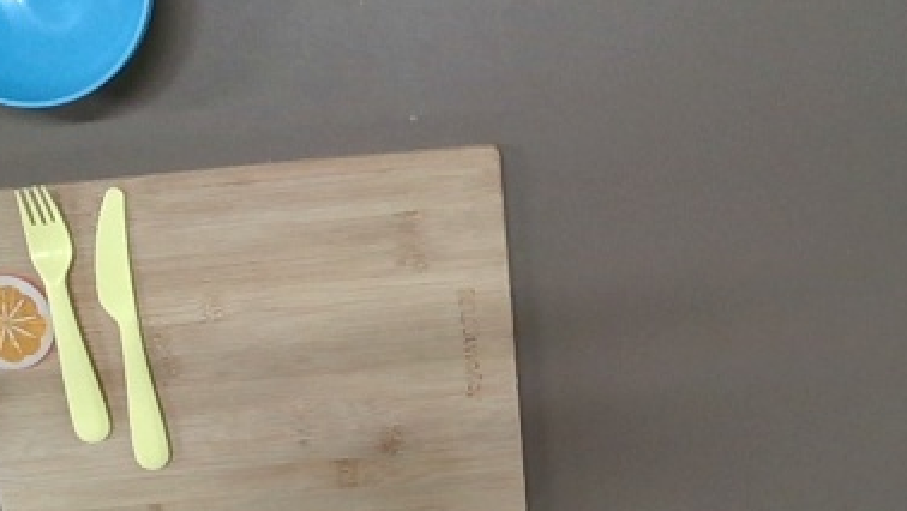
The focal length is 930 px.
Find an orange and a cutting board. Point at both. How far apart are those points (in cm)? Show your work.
Orange: pixel (5, 317), depth: about 55.5 cm
Cutting board: pixel (325, 296), depth: about 55.9 cm
Gap in the image plane: about 19.1 cm
Depth gap = 55.9 - 55.5 = 0.4 cm
Straight-line distance = sqrt(gap in the image plane^2 + depth gap^2) = sqrt(19.1^2 + 0.4^2) = 19.1 cm
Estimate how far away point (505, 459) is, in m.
0.575
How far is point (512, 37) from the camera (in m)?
0.547
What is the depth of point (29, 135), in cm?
55.4
